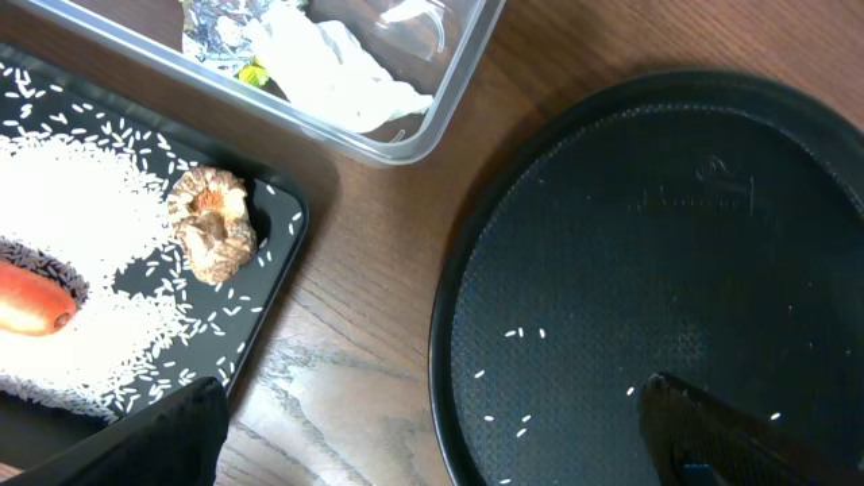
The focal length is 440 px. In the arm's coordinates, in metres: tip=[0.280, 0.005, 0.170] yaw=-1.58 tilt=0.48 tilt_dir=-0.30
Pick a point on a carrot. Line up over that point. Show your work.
Carrot: pixel (37, 305)
Going straight down, the gripper lands at: (391, 299)
Offset right in the image ≈ -0.186 m
Offset up in the image ≈ 0.000 m
Image right, in the arm's axes = (cos(yaw), sin(yaw)) = (cos(-1.58), sin(-1.58)) = (-0.009, -1.000)
Image up, in the arm's axes = (-sin(yaw), cos(yaw)) = (1.000, -0.009)
Move = offset right × image right + offset up × image up = -0.186 × (-0.009, -1.000) + 0.000 × (1.000, -0.009) = (0.002, 0.186) m
Goal = tip + move = (0.280, 0.005) + (0.002, 0.186) = (0.282, 0.191) m
Distance to move = √(0.002² + 0.186²) = 0.186 m
Lined up already (within 0.02 m)? 0.186 ≥ 0.02, so no
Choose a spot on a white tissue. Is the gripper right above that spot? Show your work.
White tissue: pixel (340, 88)
Going straight down, the gripper lands at: (391, 299)
Offset right in the image ≈ -0.030 m
Offset up in the image ≈ 0.121 m
Image right, in the arm's axes = (cos(yaw), sin(yaw)) = (cos(-1.58), sin(-1.58)) = (-0.009, -1.000)
Image up, in the arm's axes = (-sin(yaw), cos(yaw)) = (1.000, -0.009)
Move = offset right × image right + offset up × image up = -0.030 × (-0.009, -1.000) + 0.121 × (1.000, -0.009) = (0.121, 0.029) m
Goal = tip + move = (0.280, 0.005) + (0.121, 0.029) = (0.401, 0.034) m
Distance to move = √(0.121² + 0.029²) = 0.124 m
Lined up (within 0.02 m)? 0.124 ≥ 0.02, so no
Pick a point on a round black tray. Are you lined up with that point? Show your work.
Round black tray: pixel (658, 251)
Going straight down, the gripper lands at: (391, 299)
Offset right in the image ≈ 0.177 m
Offset up in the image ≈ 0.031 m
Image right, in the arm's axes = (cos(yaw), sin(yaw)) = (cos(-1.58), sin(-1.58)) = (-0.009, -1.000)
Image up, in the arm's axes = (-sin(yaw), cos(yaw)) = (1.000, -0.009)
Move = offset right × image right + offset up × image up = 0.177 × (-0.009, -1.000) + 0.031 × (1.000, -0.009) = (0.029, -0.177) m
Goal = tip + move = (0.280, 0.005) + (0.029, -0.177) = (0.309, -0.172) m
Distance to move = √(0.029² + (-0.177)²) = 0.179 m
Lined up (within 0.02 m)? 0.179 ≥ 0.02, so no
